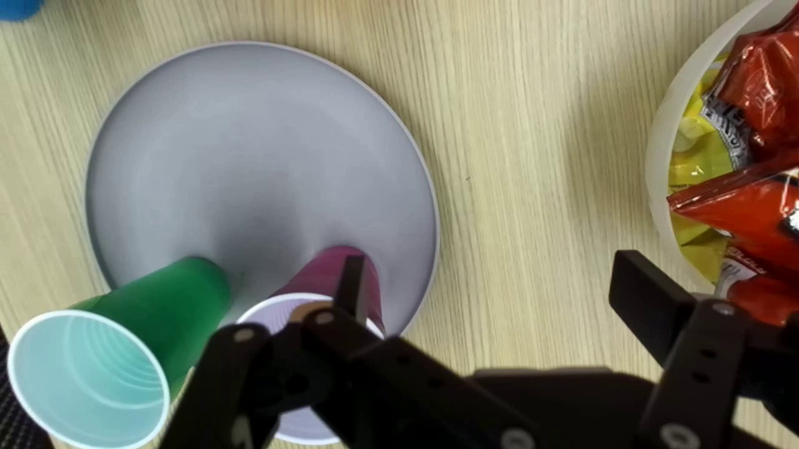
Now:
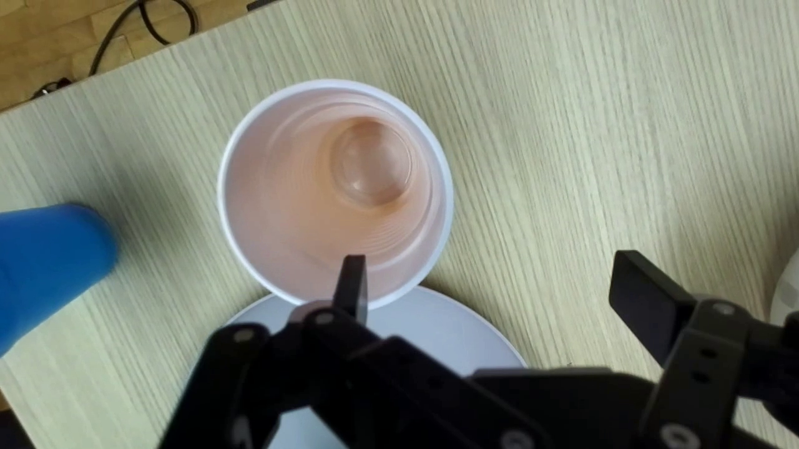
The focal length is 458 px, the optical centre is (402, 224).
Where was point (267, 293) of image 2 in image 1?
[189, 60]
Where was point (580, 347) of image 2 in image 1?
[482, 160]
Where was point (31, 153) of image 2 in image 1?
out of view
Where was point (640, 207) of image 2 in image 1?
[555, 22]
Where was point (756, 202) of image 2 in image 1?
[662, 35]
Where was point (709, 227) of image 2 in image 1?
[616, 52]
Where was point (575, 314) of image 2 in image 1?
[481, 125]
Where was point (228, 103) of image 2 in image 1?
out of view
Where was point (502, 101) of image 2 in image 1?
out of view
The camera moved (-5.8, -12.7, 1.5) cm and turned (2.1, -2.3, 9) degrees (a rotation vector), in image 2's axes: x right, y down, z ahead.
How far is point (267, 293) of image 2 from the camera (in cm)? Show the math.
Match in image 1: (189, 60)
Lens distortion: small
With the camera's turn undone = (189, 60) rotated by (-2.1, 2.3, -9) degrees = (192, 114)
Parallax in y = 114 - 293 = -179 px
Pixels from centre = 114 - 224 = -110 px
Depth = (focal length * move down - pixels from centre * move ahead) / parallax = (458 * (-12.7) - (-110) * 1.5) / (-179) = (-5816.6 - (-165)) / (-179) = -5651.6 / (-179) = 31.6 cm
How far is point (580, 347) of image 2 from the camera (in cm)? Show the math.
Match in image 1: (482, 160)
Lens distortion: small
With the camera's turn undone = (482, 160) rotated by (-2.1, 2.3, -9) degrees = (491, 163)
Parallax in y = 163 - 347 = -184 px
Pixels from centre = 163 - 224 = -61 px
Depth = (focal length * move down - pixels from centre * move ahead) / parallax = (458 * (-12.7) - (-61) * 1.5) / (-184) = (-5816.6 - (-91.5)) / (-184) = -5725.1 / (-184) = 31.1 cm
